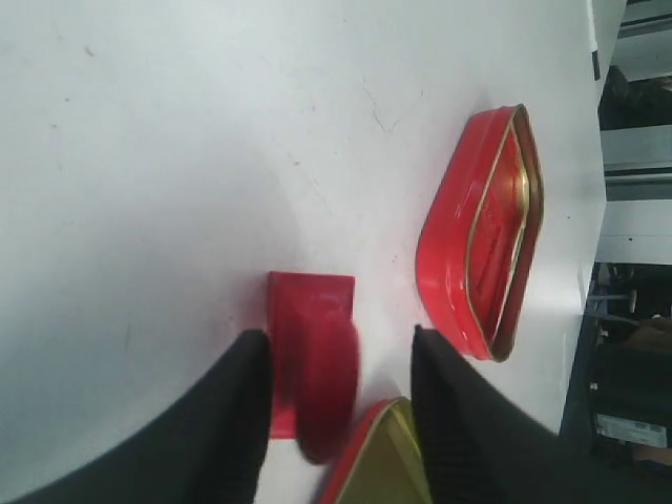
Work out how far the spot at pixel (411, 121) is from the camera's viewpoint. Roughly is fine.
Around 22 cm.

How far away does the spot at pixel (192, 81) sit from the point where this was shot? Roughly is fine.
Around 13 cm.

Tell me the distance from the viewpoint to the spot at pixel (554, 172). Roughly is fine.
Around 45 cm.

how far is the spot at pixel (411, 121) from the spot at pixel (554, 172) in real life
Roughly is fine.
Around 28 cm.

Which is nearer to us in this shot, the spot at pixel (176, 450) or the spot at pixel (364, 74)?
The spot at pixel (176, 450).

What distance separates the spot at pixel (554, 412) from the camera? Roughly is fine.
Around 43 cm.

How far away does the spot at pixel (183, 364) sit from the point where this was shot? Roughly is fine.
Around 12 cm.

